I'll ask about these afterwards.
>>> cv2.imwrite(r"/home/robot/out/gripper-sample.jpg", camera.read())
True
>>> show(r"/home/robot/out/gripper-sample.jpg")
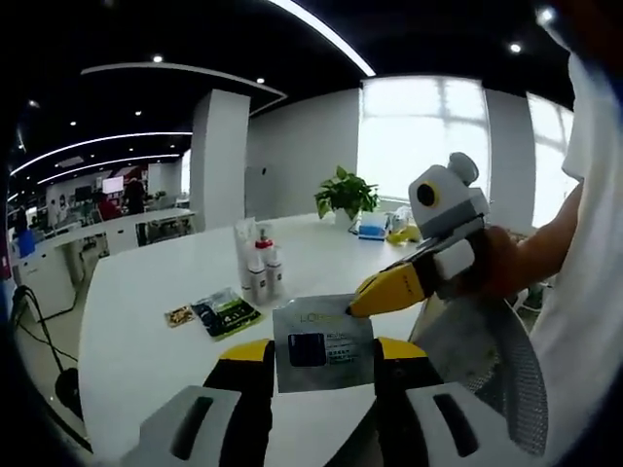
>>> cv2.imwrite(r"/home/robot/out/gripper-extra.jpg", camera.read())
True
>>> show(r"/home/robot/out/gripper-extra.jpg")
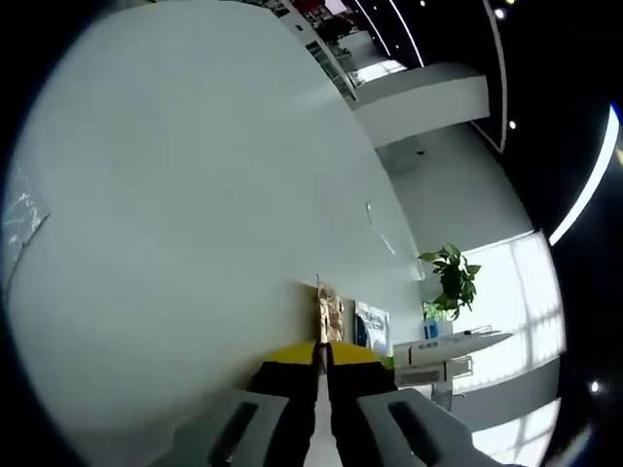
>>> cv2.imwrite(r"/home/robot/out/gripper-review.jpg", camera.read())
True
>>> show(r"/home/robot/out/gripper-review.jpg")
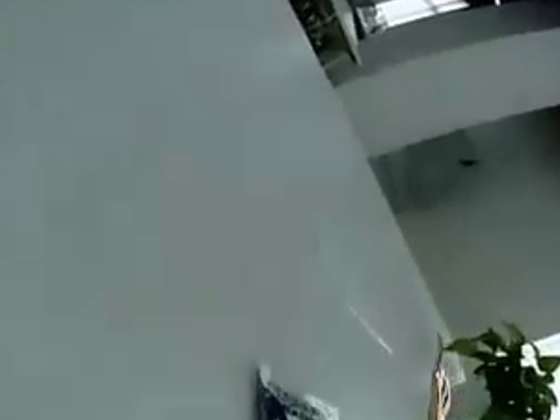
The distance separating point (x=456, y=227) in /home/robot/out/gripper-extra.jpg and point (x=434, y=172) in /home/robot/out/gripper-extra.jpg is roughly nine hundred twenty-three millimetres.
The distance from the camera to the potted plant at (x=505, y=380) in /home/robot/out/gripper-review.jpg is nine hundred four millimetres.
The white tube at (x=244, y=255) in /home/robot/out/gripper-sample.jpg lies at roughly four hundred five millimetres from the camera.
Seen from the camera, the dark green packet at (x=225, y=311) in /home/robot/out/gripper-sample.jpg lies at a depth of three hundred eighty millimetres.
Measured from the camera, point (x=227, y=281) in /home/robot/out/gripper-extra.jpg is eighty-three millimetres away.
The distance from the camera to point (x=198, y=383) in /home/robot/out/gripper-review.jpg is one hundred ninety-two millimetres.
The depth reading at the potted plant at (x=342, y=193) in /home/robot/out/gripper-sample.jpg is one thousand one hundred seventy-nine millimetres.
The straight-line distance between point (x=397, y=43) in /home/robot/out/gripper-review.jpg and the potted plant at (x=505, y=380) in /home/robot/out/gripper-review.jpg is two thousand three hundred sixty-one millimetres.
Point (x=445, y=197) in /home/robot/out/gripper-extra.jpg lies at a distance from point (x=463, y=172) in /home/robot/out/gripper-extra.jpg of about five hundred forty-eight millimetres.
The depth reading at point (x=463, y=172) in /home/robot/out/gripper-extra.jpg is two thousand three hundred twenty-seven millimetres.
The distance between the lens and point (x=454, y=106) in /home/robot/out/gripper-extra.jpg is one thousand six hundred ninety-three millimetres.
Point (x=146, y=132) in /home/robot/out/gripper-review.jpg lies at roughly two hundred thirty-one millimetres from the camera.
